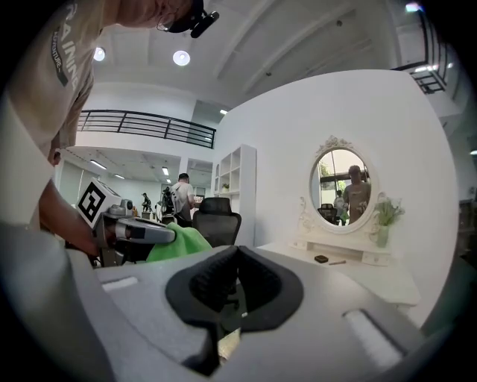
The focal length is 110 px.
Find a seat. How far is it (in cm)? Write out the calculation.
Location: (216, 221)
Opposite edges: (201, 202), (235, 238)
Size in pixels = √((235 - 201)² + (238 - 202)²) = 50 px
Real size ≈ 50.3 cm
Distance from the camera = focal length × real size / size in pixels = 110 × 50.3 / 50 = 110.7 cm
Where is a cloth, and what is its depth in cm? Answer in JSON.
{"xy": [189, 242], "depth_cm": 19.1}
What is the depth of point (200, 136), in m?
3.306
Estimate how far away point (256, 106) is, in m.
1.656
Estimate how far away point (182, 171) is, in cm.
295.8
